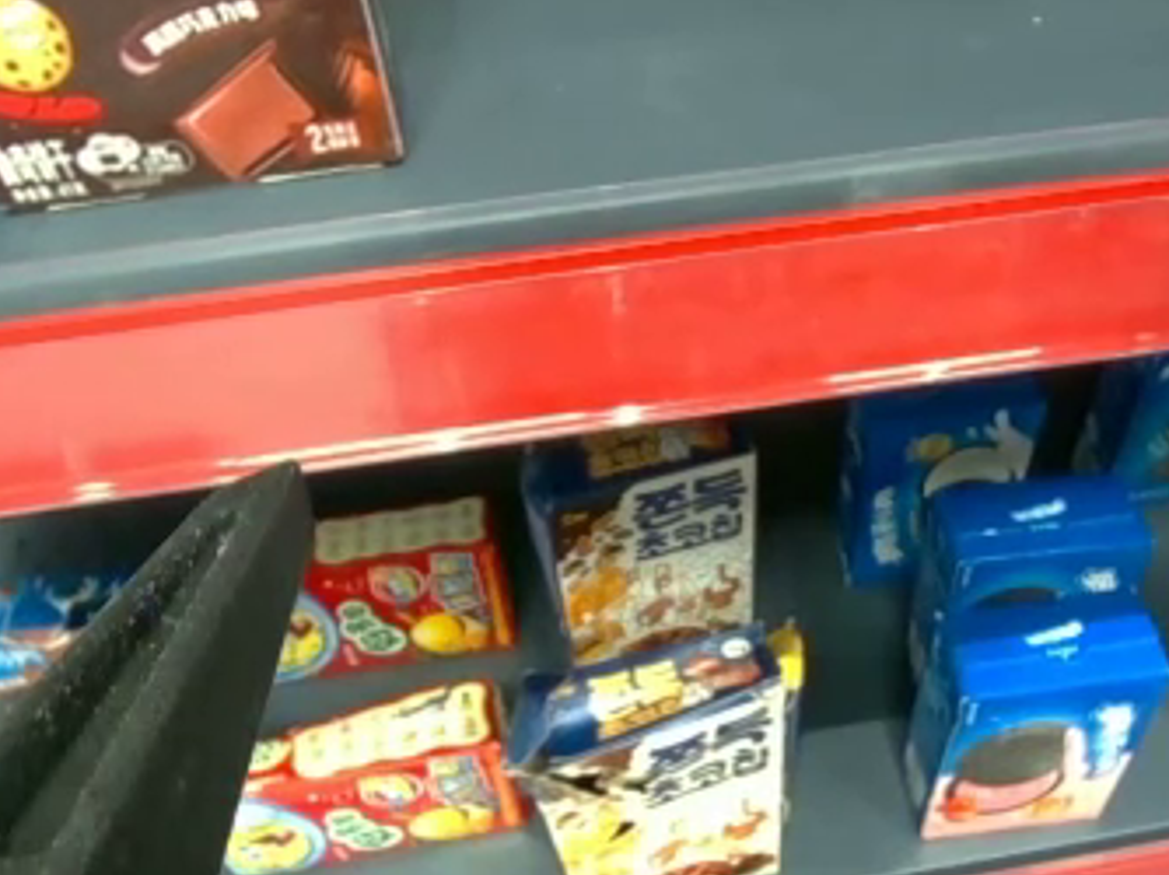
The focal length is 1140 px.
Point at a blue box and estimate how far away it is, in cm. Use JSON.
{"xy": [936, 435], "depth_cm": 57.8}
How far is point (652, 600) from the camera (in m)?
0.574
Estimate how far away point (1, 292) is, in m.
0.220
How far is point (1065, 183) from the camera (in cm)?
24.1
